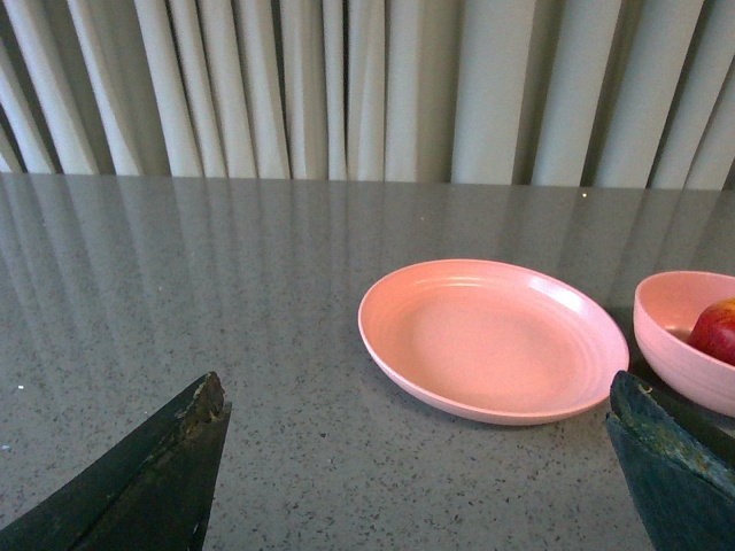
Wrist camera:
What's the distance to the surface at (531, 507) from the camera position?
24.1 cm
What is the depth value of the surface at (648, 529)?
8.6 cm
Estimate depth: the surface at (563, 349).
34.8 cm
